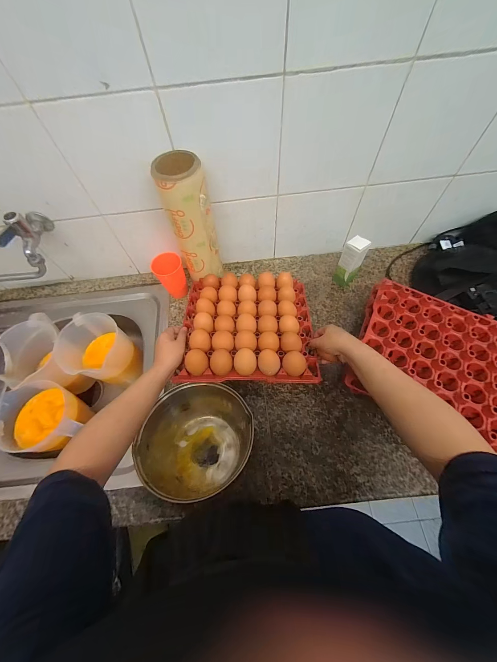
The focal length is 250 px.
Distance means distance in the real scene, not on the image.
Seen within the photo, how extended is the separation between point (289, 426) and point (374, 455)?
17.5 centimetres

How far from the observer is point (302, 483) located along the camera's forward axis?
0.482m

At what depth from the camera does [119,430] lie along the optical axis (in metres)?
0.370

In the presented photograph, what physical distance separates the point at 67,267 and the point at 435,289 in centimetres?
101.2

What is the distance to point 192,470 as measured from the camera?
47.9 centimetres

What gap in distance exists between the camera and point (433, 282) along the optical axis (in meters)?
0.658

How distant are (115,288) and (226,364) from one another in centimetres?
46.6

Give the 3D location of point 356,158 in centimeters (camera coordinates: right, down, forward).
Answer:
(23.4, -37.4, 54.4)

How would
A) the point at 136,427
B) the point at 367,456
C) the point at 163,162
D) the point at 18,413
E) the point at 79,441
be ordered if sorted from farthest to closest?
the point at 18,413 > the point at 367,456 > the point at 163,162 > the point at 136,427 > the point at 79,441

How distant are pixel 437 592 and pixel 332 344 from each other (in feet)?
1.052

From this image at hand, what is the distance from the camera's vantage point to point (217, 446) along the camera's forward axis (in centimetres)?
51.1

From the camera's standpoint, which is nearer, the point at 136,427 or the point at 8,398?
the point at 136,427

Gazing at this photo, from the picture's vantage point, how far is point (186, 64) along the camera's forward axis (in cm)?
38.6

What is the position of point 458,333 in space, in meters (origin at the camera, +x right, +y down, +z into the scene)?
(0.437, 0.005, 0.522)

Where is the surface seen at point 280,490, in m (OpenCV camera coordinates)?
(0.061, 0.307, 0.479)

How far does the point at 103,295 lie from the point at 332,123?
28.10 inches

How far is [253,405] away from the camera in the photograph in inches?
21.90

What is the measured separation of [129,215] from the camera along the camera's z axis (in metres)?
0.590

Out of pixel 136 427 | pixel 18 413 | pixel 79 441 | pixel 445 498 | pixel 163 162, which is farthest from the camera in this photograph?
pixel 18 413

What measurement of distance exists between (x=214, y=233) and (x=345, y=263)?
1.082ft

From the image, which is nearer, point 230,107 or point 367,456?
point 230,107

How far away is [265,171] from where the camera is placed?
0.523m

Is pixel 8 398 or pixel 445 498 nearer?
pixel 445 498
